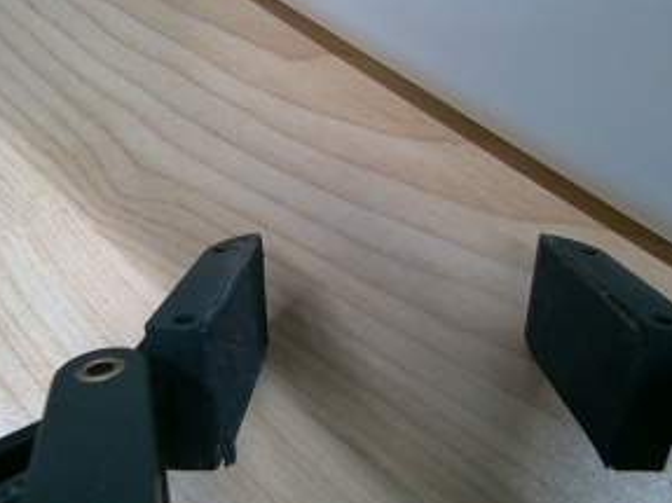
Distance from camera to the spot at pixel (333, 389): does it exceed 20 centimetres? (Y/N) N
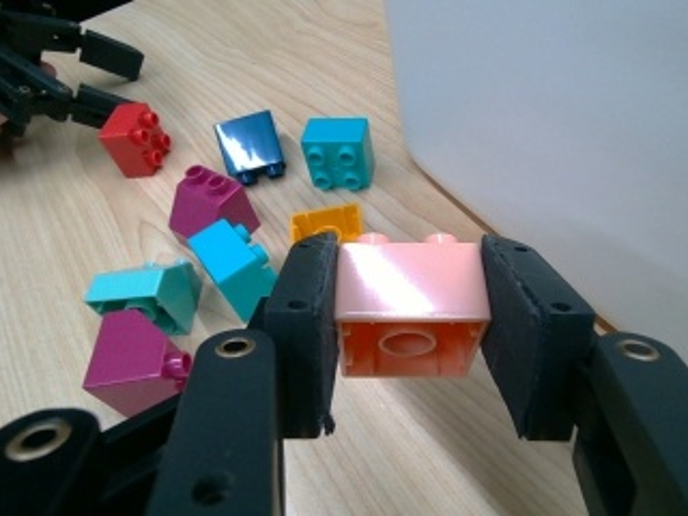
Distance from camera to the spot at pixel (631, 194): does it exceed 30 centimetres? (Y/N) N
